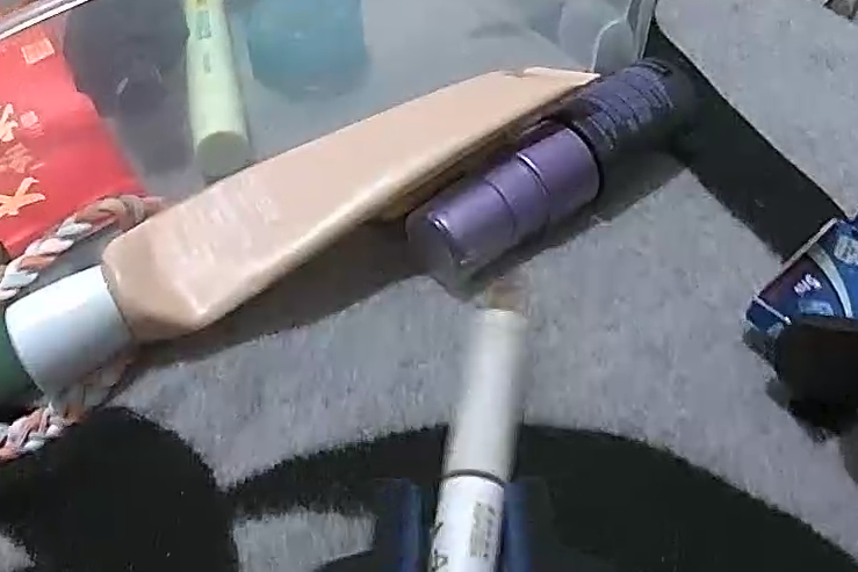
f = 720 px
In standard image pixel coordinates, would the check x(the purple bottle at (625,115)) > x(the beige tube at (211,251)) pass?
yes
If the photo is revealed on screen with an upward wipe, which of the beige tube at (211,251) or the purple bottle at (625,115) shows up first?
the beige tube
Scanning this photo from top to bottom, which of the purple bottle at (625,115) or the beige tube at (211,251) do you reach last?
the beige tube
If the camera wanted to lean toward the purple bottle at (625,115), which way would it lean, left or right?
right
